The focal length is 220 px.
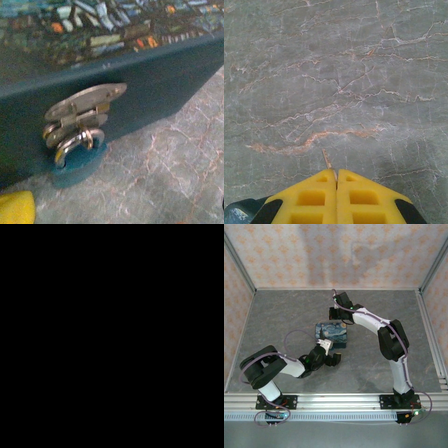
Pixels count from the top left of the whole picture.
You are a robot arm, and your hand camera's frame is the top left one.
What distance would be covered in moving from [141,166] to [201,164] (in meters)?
0.039

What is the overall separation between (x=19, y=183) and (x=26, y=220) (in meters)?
0.022

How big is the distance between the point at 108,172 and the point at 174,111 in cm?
5.4

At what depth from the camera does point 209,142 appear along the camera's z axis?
0.137 m

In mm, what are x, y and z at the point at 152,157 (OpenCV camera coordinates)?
(23, 26, 124)

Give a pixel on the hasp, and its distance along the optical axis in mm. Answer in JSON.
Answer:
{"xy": [83, 100], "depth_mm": 60}

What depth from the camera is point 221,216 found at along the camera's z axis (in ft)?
0.382

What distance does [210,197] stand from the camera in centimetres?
12.0

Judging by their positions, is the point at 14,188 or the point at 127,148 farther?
the point at 127,148

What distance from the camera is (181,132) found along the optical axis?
0.446 feet

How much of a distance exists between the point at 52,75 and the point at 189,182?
0.103 meters

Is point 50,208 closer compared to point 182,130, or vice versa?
point 50,208

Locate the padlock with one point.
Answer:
[75,160]

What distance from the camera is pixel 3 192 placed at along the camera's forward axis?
10.1 centimetres

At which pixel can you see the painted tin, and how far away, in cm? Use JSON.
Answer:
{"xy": [117, 13], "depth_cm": 6.3}

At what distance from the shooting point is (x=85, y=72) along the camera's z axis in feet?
0.173

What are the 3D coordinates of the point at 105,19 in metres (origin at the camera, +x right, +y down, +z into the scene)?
(-0.002, -0.026, 0.061)

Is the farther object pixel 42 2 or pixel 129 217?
pixel 129 217

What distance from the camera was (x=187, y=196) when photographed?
4.63 inches

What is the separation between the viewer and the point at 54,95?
0.176 feet
